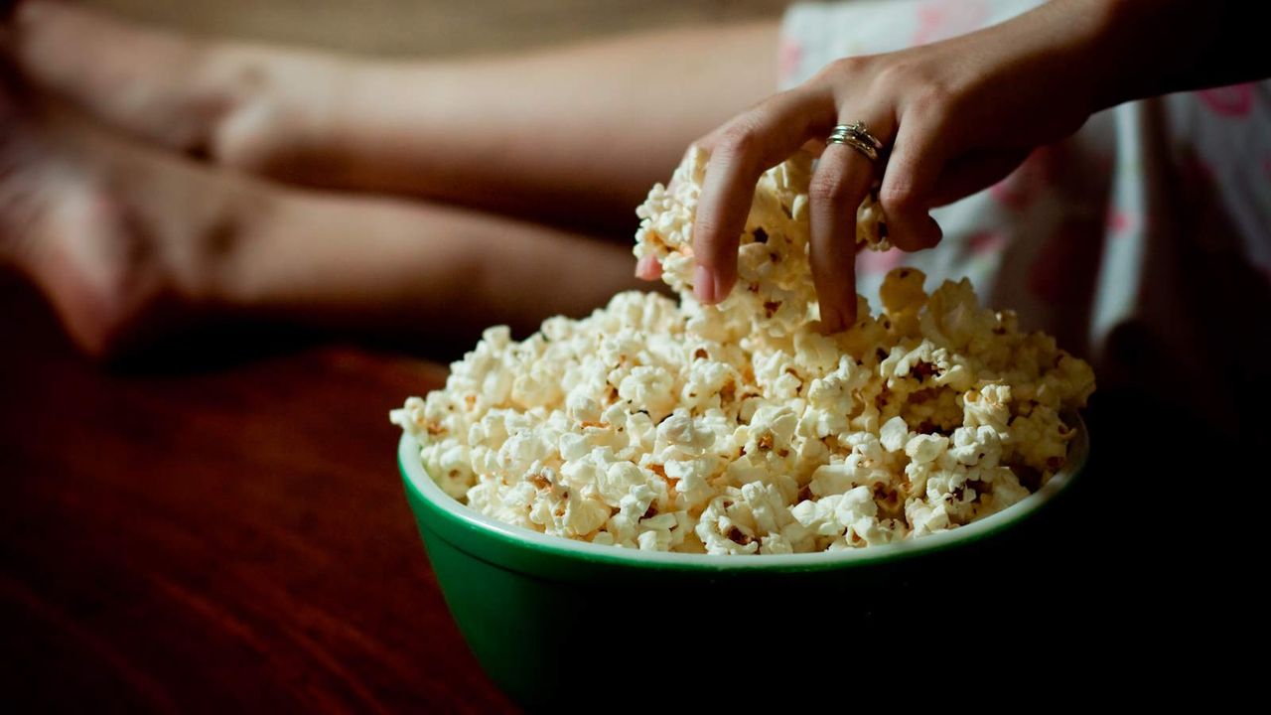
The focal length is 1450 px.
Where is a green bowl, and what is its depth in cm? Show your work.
Location: (729, 597)
Endpoints: (454, 607), (1054, 592)
Span in pixels = √((1054 − 454)² + (607 − 592)²) = 600 px
True span ≈ 22.5 cm
Distance = focal length × true span ÷ span in pixels = 1450 × 22.5 ÷ 600 = 54.4 cm
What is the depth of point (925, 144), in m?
0.620
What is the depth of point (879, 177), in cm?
63.6
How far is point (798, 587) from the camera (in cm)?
53.0
